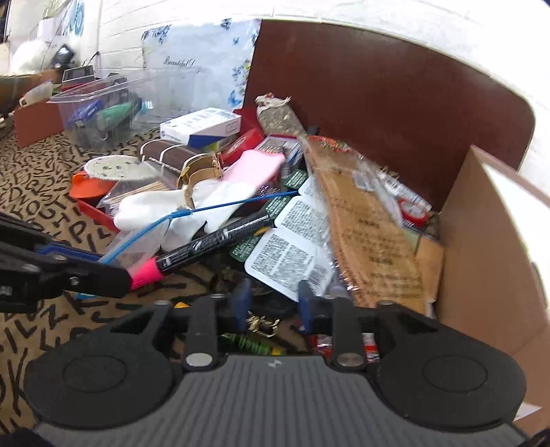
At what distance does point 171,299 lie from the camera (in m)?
0.187

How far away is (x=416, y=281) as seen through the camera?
0.562 feet

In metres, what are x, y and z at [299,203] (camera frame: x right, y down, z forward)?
(0.020, -0.019, 0.219)

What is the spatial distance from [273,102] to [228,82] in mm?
153

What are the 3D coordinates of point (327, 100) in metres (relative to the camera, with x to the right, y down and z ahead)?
(0.082, -0.205, 0.376)

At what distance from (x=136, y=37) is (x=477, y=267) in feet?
3.354

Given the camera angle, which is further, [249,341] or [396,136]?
[396,136]

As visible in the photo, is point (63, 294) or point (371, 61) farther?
point (371, 61)

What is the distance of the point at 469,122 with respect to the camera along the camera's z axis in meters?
0.260

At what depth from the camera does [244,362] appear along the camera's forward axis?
5.6cm

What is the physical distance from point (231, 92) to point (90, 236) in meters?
0.399

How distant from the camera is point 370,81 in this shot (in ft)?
1.055

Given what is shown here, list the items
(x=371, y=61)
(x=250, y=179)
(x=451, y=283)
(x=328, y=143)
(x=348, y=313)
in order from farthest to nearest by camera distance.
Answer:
1. (x=371, y=61)
2. (x=328, y=143)
3. (x=250, y=179)
4. (x=451, y=283)
5. (x=348, y=313)

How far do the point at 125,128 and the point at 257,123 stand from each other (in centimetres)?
25.8

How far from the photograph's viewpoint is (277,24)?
1.161ft

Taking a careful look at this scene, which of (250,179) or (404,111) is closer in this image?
(250,179)

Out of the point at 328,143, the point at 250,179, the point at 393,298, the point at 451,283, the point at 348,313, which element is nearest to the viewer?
the point at 348,313

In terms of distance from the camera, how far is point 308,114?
40.7 centimetres

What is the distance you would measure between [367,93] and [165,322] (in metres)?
0.389

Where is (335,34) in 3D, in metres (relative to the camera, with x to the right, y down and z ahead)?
(0.093, -0.301, 0.312)

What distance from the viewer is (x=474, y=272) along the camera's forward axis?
0.145 m

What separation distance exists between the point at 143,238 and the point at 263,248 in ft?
0.309

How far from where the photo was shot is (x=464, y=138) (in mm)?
274
